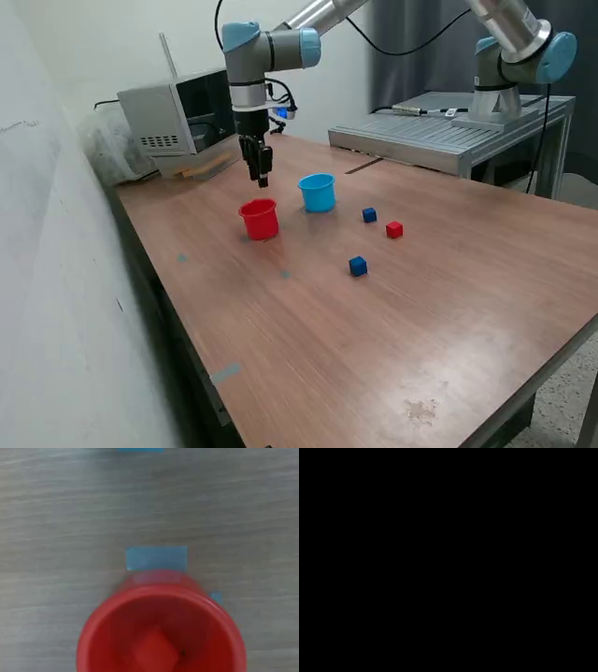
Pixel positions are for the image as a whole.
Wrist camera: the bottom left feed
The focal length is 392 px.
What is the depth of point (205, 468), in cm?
26.6
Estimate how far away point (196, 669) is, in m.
0.270
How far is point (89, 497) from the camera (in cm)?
27.6
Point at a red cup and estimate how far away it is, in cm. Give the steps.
Location: (91, 651)
Edge pixels: (78, 645), (243, 645)
Apparent size = 243 - 78 = 165 px
True size ≈ 9.0 cm
Depth = focal length * true size / apparent size = 392 * 9.0 / 165 = 21.4 cm
